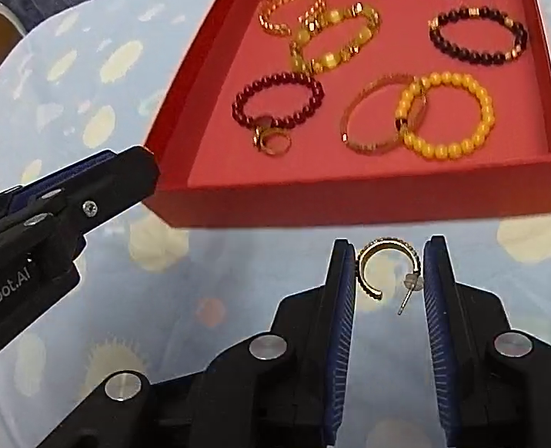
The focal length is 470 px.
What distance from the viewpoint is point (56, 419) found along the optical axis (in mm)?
287

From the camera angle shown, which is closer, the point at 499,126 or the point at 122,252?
the point at 499,126

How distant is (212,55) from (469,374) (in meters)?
0.333

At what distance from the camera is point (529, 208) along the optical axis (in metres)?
0.208

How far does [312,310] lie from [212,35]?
12.18 inches

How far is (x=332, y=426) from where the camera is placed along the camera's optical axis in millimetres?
77

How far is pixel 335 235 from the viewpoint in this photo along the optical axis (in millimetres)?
260

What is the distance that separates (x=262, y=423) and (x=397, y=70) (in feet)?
0.908

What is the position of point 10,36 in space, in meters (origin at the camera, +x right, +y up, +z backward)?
(-0.800, 0.477, -1.154)

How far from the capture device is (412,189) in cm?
21.2

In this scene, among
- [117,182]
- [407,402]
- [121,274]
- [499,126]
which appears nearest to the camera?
[117,182]

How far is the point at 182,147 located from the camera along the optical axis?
0.328m

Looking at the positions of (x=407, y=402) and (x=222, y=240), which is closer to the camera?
(x=407, y=402)

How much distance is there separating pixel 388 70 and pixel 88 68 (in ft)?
1.196

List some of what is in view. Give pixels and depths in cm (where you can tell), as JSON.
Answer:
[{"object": "tray", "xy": [356, 199], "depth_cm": 22.9}, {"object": "matching gold hoop earring", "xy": [362, 274]}]

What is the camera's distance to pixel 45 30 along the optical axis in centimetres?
66.0

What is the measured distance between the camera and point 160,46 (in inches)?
17.86

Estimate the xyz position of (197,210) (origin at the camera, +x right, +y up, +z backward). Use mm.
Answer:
(-46, 7, -281)
